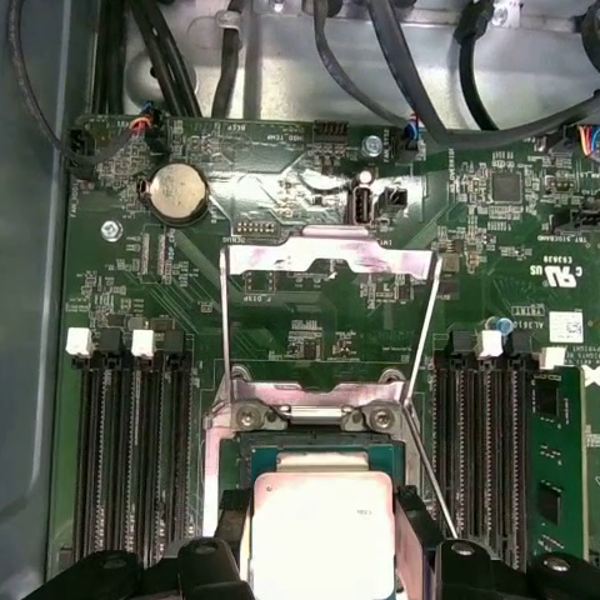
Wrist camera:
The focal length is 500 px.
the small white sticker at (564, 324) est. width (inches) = 0.5
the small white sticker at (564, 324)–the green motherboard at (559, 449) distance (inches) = 2.0
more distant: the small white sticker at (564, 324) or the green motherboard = small white sticker
